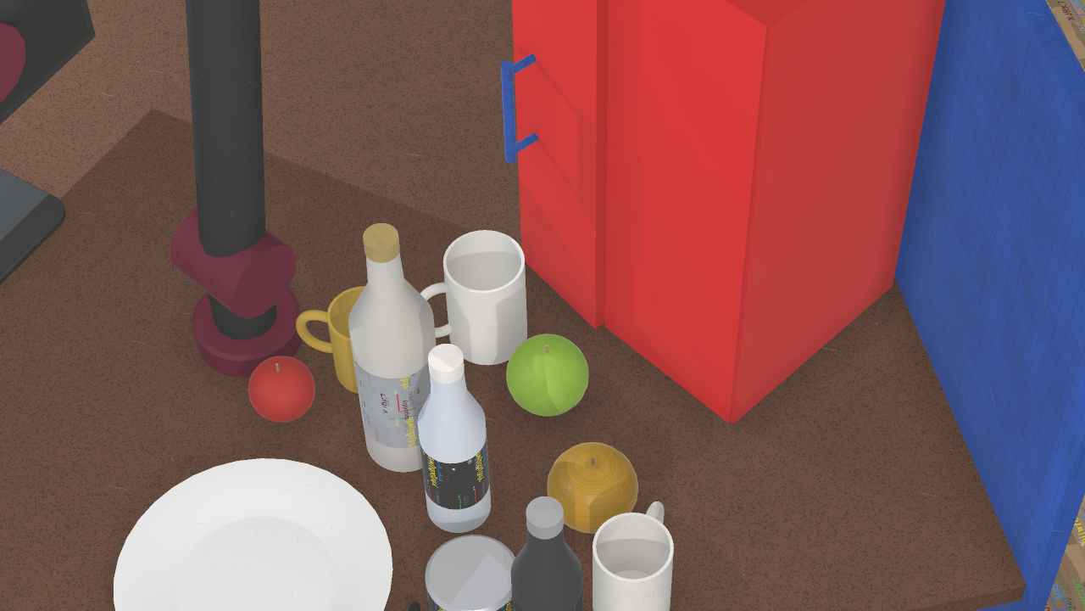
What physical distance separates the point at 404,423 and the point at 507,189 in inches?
14.76

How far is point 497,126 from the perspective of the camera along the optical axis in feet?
7.28

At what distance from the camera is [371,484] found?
193.3 cm

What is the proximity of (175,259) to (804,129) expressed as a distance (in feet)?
2.04

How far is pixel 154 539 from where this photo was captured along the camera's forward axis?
188.2 centimetres

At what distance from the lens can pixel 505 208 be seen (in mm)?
2144

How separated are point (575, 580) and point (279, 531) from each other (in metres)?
0.34

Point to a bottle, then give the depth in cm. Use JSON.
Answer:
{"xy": [391, 353], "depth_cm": 179.5}

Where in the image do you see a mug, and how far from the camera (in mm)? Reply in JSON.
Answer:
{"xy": [633, 557], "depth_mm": 1848}

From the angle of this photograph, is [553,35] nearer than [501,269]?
Yes

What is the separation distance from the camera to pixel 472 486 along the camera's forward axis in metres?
1.85

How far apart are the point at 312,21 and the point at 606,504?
765 millimetres

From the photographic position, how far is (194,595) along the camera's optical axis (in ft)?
6.09

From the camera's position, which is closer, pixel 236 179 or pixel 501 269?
pixel 236 179

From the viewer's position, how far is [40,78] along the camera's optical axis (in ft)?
7.01

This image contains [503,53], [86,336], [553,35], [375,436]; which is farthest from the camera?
[503,53]

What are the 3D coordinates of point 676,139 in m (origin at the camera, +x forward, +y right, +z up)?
(1.745, 0.114, 0.141)

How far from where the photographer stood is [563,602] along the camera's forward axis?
66.86 inches

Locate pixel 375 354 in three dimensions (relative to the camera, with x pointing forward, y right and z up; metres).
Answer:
(1.798, -0.146, -0.043)
